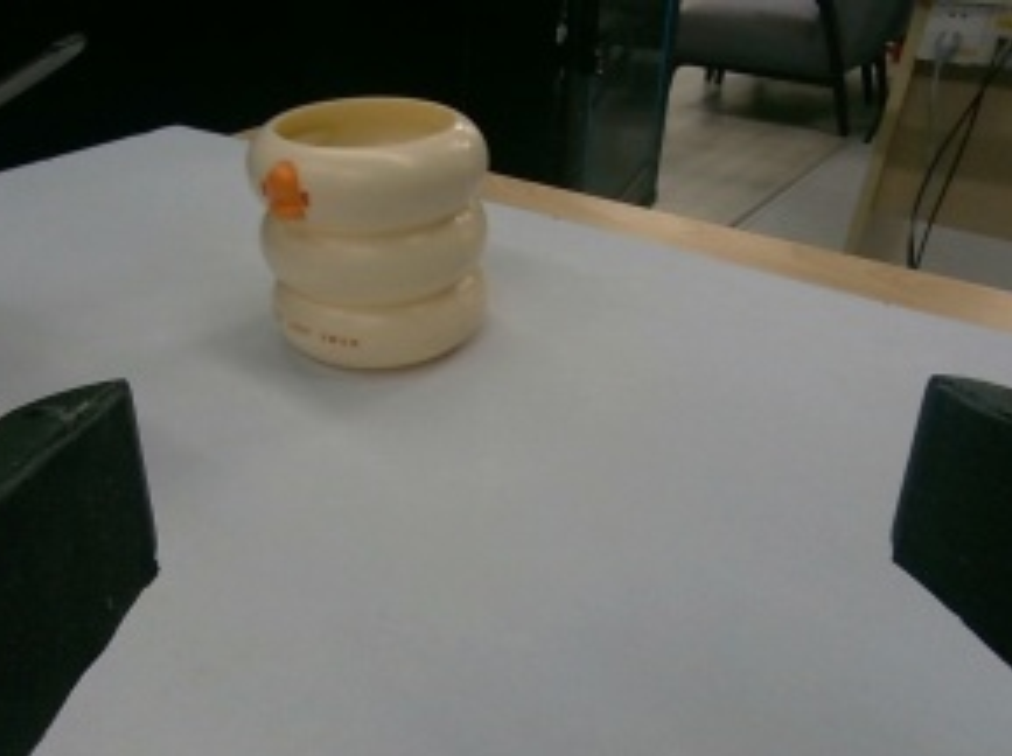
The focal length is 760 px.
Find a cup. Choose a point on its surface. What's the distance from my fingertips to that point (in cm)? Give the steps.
Where the fingertips would meet: pixel (528, 463), depth ≈ 11.2 cm
Cup: pixel (372, 225), depth ≈ 30.2 cm
Forward = object depth - fingertip depth = 30.2 - 11.2 = 19.0 cm
Right of the fingertips ≈ -4.7 cm
Down from the fingertips ≈ -8.3 cm
Total distance = sqrt(forward^2 + right^2 + down^2) = sqrt(19.0^2 + (-4.7)^2 + (-8.3)^2) = 21.3 cm
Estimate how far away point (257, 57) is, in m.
1.458
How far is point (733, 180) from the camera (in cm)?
260.0
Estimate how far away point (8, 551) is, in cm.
6.5
